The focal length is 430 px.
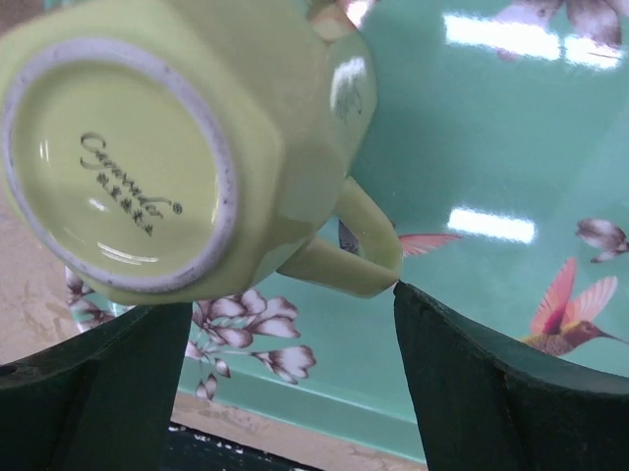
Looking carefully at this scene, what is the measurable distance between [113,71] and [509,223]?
16.4 centimetres

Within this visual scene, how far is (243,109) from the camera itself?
0.212 ft

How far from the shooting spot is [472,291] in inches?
7.79

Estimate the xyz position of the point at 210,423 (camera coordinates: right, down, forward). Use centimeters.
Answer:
(-6.8, 12.3, 27.2)

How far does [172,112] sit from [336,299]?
0.525 ft

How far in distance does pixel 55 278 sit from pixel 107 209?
209 millimetres

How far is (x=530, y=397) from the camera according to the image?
69 mm

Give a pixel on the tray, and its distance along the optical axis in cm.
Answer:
(509, 129), 16.6 cm

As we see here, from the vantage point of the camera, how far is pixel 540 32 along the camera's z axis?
0.498 ft

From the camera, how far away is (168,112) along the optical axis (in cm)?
6.4

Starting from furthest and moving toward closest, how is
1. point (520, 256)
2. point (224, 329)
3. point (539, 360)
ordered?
point (224, 329)
point (520, 256)
point (539, 360)

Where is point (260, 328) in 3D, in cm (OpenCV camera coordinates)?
(-2.9, 5.0, 22.7)

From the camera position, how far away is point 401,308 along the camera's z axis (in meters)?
0.141

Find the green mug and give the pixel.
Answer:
(165,147)

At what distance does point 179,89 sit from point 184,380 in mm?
214

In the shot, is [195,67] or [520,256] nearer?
[195,67]

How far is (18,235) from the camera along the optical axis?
23.3 cm

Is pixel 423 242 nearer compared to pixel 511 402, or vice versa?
pixel 511 402

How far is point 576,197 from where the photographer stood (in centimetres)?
17.3
